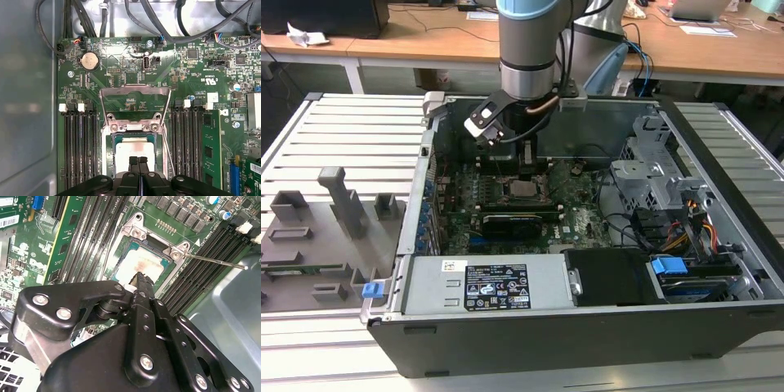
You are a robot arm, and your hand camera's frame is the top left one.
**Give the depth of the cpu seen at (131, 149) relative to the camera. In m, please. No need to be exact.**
About 0.18 metres.

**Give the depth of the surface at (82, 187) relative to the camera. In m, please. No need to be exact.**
About 0.10 metres.

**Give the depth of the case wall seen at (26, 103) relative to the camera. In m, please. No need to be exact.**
About 0.14 metres.

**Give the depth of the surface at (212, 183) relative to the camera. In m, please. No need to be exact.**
About 0.17 metres.

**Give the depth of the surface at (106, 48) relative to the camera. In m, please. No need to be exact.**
About 0.20 metres.

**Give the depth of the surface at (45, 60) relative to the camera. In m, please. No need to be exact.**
About 0.17 metres.

